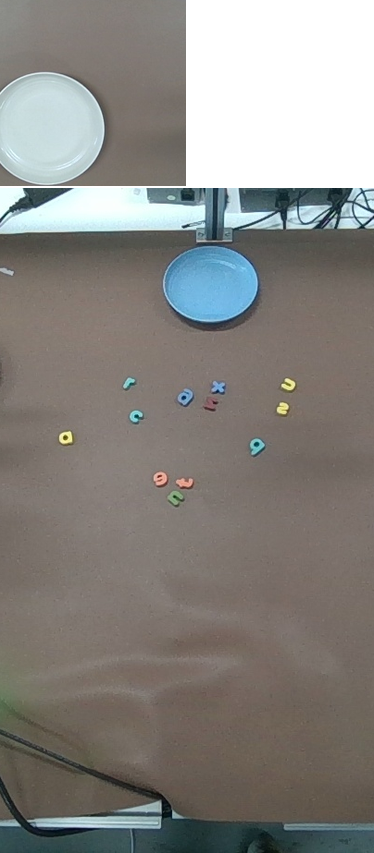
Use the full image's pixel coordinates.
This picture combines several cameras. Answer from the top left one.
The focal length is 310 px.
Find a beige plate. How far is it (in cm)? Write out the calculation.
Position in the image: (45, 128)
Opposite edges: (46, 72), (46, 184)
Apparent size = 184 − 72 = 112 px
Real size ≈ 20.0 cm
Distance = focal length × real size / apparent size = 310 × 20.0 / 112 = 55.4 cm
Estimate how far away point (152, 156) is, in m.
0.554
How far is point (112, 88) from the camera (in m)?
0.537
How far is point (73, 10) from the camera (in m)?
0.517
